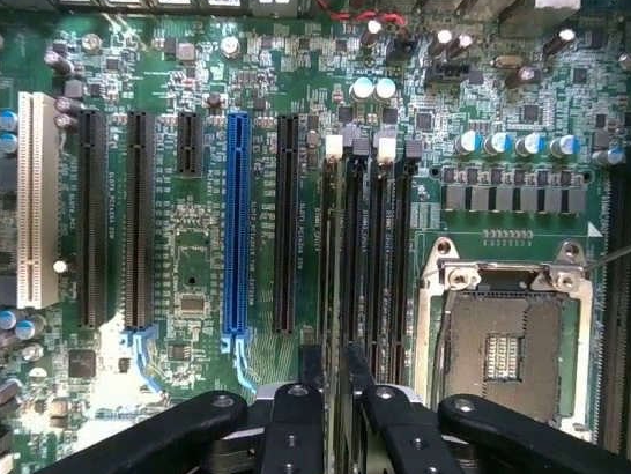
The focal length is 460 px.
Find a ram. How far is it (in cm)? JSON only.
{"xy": [333, 297], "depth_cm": 19.2}
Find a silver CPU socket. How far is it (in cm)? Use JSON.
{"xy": [502, 350], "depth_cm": 19.4}
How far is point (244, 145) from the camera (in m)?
0.183
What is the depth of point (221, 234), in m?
0.192
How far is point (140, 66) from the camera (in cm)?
18.9
